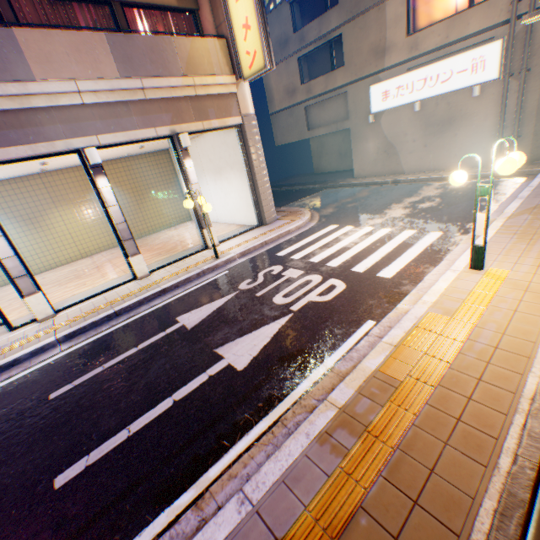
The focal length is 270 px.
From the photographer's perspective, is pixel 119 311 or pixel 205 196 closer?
pixel 119 311

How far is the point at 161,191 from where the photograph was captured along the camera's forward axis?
16312mm

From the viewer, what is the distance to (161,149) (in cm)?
1516

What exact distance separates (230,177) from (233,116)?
2.87 meters

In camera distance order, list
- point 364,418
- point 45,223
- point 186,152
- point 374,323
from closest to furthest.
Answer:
1. point 364,418
2. point 374,323
3. point 186,152
4. point 45,223

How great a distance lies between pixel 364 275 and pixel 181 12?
11.5 meters

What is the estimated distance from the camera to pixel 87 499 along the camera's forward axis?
3.21 m

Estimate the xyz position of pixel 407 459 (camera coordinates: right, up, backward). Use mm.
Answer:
(1372, -1884, -2686)

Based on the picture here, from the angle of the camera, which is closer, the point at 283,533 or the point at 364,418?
the point at 283,533

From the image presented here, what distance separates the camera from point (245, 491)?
8.98 ft

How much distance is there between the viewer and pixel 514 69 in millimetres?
11617

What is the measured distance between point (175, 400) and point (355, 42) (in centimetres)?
2018

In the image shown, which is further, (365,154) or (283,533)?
(365,154)

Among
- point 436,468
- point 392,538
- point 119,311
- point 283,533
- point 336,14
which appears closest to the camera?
point 392,538

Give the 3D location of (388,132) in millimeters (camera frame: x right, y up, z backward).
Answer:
(7197, 8375, -16391)

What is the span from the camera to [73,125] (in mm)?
7484

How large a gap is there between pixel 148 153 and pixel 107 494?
52.4 ft

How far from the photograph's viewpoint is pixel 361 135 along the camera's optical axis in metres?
17.7

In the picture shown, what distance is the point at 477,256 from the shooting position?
17.5ft

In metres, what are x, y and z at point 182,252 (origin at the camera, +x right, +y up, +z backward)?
(-3.67, 0.73, -11.34)

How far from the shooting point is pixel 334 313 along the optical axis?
5516mm

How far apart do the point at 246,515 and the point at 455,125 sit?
1785 centimetres

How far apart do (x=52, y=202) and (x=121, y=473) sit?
14366 millimetres
